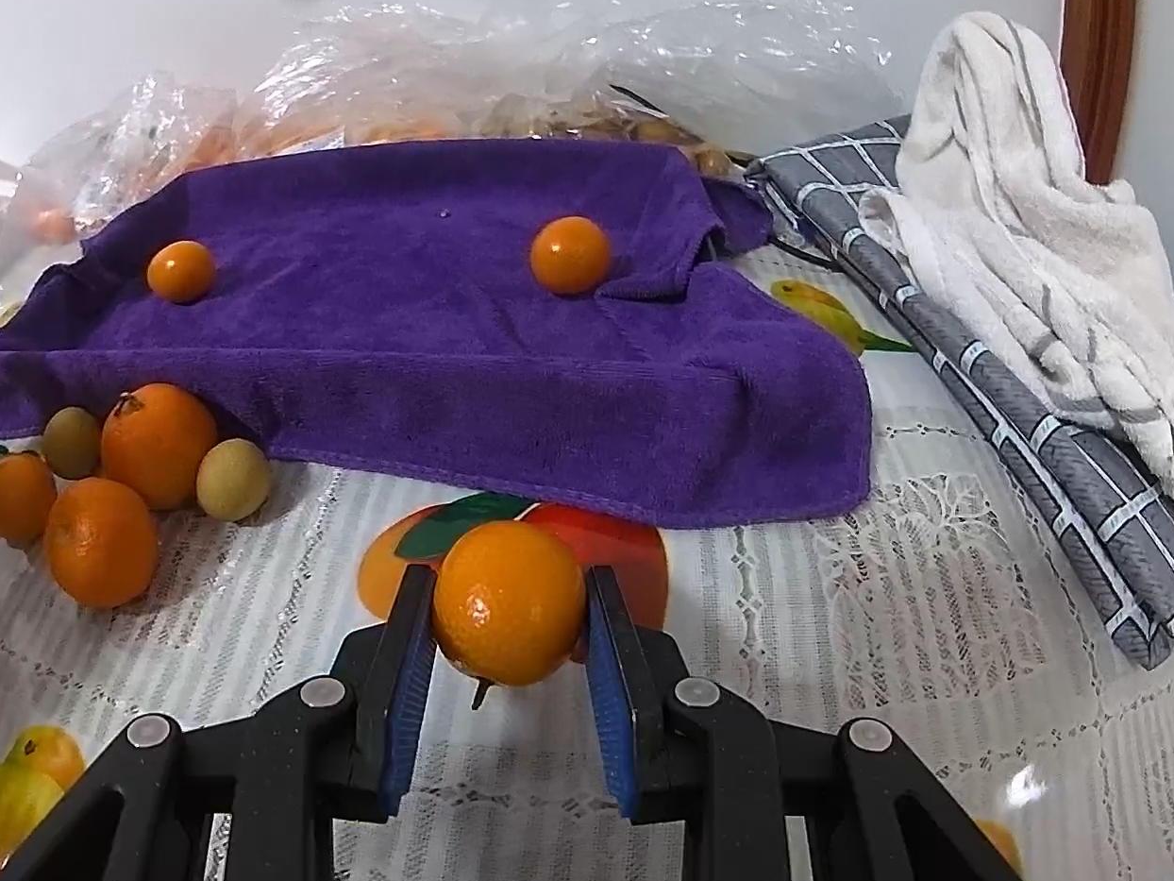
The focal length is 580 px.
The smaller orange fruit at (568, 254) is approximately three centimetres in width.
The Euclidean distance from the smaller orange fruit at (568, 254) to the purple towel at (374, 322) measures eight centimetres.
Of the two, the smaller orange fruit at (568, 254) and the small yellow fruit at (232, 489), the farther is the smaller orange fruit.
